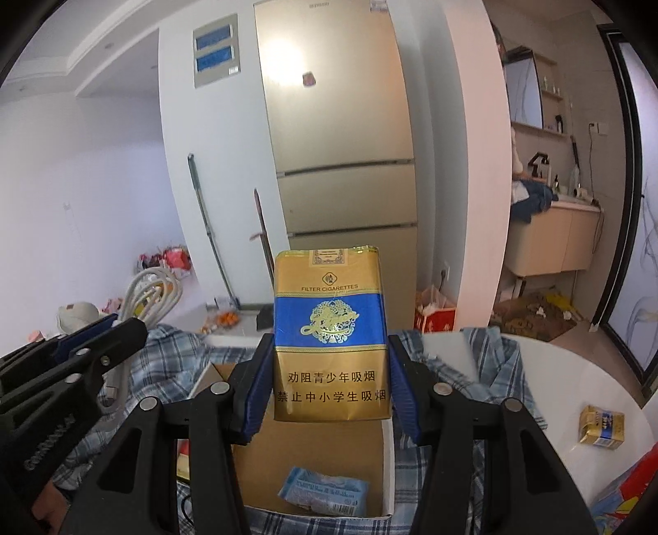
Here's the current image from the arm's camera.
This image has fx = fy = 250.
How wide must the gripper open to fit around the glossy gold-and-blue pack? Answer in a sentence. Answer: The span of the glossy gold-and-blue pack from edge to edge is 5.0 cm.
depth check: the glossy gold-and-blue pack vs the cardboard box at (332, 448), which is farther
Answer in a sentence. Answer: Looking at the glossy gold-and-blue pack and the cardboard box at (332, 448), the one further back is the cardboard box.
